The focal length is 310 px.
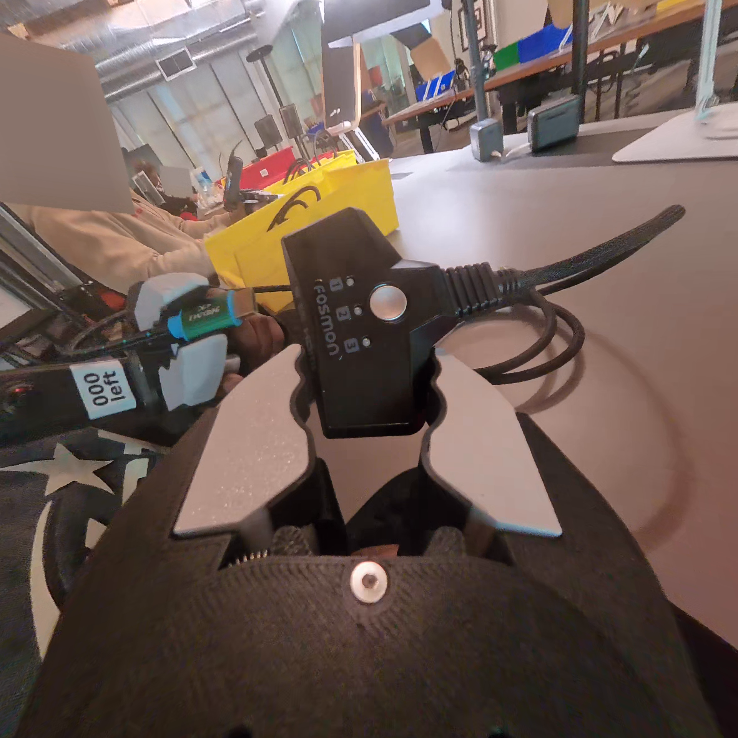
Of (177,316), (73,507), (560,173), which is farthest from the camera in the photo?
(560,173)

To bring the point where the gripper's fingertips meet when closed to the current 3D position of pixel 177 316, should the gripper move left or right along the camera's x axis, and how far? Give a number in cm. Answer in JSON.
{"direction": "left", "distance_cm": 9.0}

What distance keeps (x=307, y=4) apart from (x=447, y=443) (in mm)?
7655

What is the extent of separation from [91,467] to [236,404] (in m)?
0.200

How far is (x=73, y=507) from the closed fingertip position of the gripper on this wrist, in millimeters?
203

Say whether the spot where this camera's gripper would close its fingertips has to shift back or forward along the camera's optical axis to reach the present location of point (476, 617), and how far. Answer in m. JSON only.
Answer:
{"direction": "back", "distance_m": 0.099}

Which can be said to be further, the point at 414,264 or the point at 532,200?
the point at 532,200

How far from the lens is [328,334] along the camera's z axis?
11.9 centimetres

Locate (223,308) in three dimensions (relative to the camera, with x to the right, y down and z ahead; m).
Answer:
(-0.068, -0.028, 0.145)

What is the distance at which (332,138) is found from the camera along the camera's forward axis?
12.931 feet

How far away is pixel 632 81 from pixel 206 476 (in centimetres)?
459.9

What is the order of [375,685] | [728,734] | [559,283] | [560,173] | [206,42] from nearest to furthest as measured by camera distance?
[375,685] < [728,734] < [559,283] < [560,173] < [206,42]

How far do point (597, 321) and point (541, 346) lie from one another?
0.178 ft

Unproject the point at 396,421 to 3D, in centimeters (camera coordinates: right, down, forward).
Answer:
(1.1, 2.0, 12.1)

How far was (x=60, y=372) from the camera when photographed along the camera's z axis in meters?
0.202

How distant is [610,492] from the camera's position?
0.155 meters

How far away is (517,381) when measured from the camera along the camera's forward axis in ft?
0.710

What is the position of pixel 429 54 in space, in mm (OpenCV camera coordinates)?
(445, -2295, 2262)

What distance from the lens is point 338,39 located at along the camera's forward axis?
0.698m

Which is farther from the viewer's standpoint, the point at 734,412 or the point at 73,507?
the point at 73,507

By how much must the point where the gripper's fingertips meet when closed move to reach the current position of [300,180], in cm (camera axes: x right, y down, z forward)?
(-15.1, -40.7, 53.9)

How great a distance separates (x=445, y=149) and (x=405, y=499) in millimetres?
4179

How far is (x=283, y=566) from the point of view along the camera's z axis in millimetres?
52

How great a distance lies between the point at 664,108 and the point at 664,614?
3366mm

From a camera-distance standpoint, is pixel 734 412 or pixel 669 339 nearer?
pixel 734 412

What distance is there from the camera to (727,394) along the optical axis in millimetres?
168

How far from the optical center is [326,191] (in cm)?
64.1
